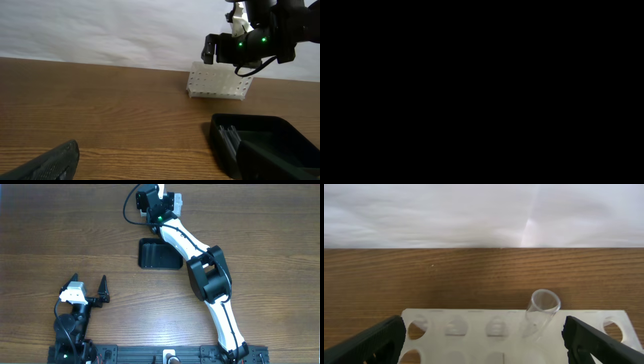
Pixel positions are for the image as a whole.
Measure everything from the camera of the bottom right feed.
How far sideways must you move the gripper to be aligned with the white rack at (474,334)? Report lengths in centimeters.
left 1

